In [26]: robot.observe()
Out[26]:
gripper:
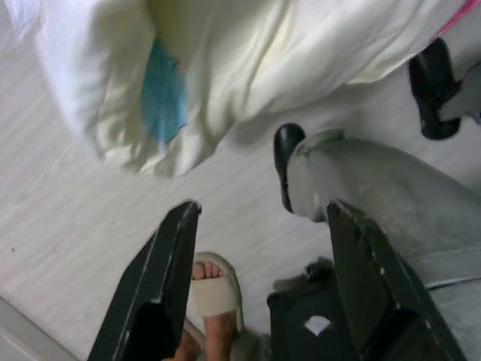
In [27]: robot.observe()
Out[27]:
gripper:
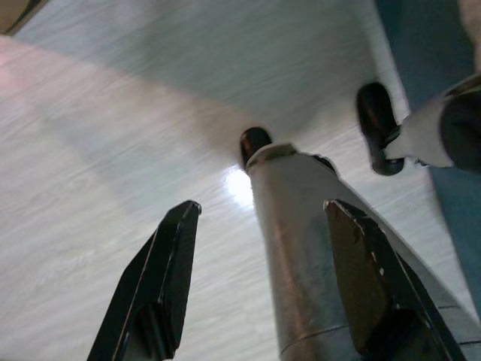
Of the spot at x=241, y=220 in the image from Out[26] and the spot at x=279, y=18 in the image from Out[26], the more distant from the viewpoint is the spot at x=241, y=220 in the image from Out[26].
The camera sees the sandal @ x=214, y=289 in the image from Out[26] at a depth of 67cm.
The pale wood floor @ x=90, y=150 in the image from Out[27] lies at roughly 61cm from the camera.
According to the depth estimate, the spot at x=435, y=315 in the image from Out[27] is 7cm from the camera.
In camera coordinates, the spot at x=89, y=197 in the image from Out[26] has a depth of 70cm.
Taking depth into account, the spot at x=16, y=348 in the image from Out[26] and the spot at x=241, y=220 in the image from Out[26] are 68cm apart.
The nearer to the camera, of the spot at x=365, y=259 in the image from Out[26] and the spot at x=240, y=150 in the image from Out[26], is the spot at x=365, y=259 in the image from Out[26].
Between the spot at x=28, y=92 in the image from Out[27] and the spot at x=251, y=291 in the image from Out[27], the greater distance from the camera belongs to the spot at x=251, y=291 in the image from Out[27].
